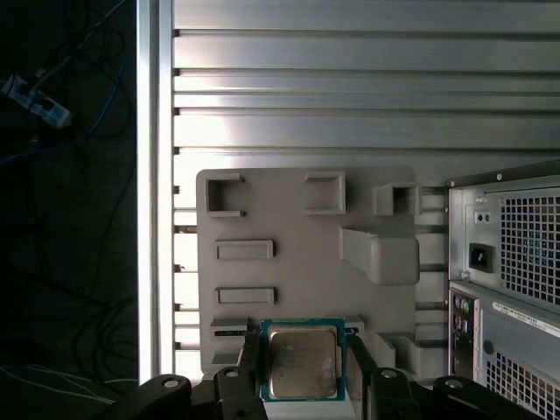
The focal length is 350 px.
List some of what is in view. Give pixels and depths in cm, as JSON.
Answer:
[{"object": "cpu", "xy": [304, 360], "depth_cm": 15.1}, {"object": "grey holder tray", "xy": [297, 236], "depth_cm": 34.6}]

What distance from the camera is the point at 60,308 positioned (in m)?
1.182

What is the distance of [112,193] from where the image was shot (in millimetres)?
1177

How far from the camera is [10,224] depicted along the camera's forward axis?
115.7 centimetres

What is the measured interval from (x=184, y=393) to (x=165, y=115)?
0.998 feet

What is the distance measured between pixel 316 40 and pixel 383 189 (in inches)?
6.61

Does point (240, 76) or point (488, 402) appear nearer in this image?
point (488, 402)

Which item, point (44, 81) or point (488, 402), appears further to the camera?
point (44, 81)

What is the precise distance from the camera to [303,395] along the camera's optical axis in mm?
151

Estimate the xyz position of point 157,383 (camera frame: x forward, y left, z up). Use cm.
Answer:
(10.2, 3.7, -5.0)

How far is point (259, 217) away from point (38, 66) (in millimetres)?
1252

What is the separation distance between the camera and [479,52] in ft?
1.159

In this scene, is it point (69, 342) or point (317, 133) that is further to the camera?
point (69, 342)

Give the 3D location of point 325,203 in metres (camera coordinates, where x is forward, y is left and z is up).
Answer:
(0.345, -0.045, 0.011)

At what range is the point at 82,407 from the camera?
3.937ft

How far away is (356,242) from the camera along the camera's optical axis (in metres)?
0.278

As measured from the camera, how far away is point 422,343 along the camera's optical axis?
35.7 centimetres

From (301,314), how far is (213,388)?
0.247 meters
